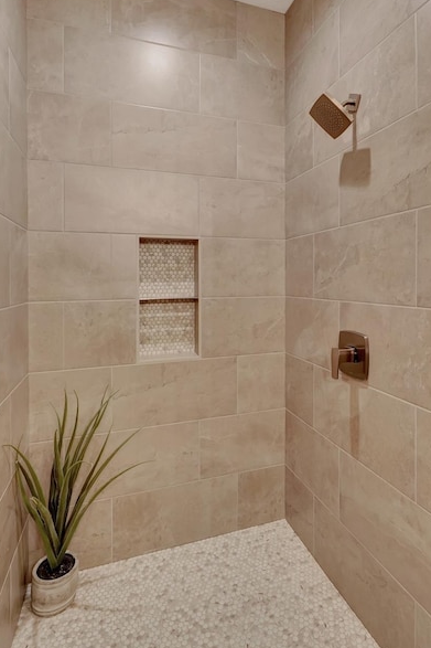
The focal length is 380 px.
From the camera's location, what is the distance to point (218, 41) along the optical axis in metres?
1.54

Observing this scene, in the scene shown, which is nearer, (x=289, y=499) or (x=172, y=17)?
(x=172, y=17)

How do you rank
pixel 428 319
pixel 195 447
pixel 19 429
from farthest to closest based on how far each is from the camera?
pixel 195 447 > pixel 19 429 > pixel 428 319

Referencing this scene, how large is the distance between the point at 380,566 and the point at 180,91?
6.17ft

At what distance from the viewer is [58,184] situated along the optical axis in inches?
57.2

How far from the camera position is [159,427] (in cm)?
169

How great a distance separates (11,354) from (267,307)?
3.38ft

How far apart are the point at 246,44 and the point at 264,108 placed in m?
0.29

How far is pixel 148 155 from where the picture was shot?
5.01ft

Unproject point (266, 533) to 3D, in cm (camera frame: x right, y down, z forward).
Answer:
(24, 92, 182)

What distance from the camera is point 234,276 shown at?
170cm

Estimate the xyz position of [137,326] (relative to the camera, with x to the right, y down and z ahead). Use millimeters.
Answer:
(-314, -9, 1605)

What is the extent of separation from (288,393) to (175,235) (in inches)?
35.0

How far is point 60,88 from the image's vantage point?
1.42 meters

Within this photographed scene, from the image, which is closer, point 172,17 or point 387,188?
point 387,188

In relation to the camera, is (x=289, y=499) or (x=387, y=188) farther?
(x=289, y=499)

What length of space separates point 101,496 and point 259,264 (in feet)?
3.83

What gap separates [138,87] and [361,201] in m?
1.02

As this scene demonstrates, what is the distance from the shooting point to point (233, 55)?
157 cm

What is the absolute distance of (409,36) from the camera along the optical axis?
0.93 metres

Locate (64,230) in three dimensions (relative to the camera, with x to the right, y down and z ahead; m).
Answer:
(-0.58, -0.38, 1.48)

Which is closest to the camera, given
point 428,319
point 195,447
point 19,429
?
point 428,319

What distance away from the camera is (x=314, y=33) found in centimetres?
140
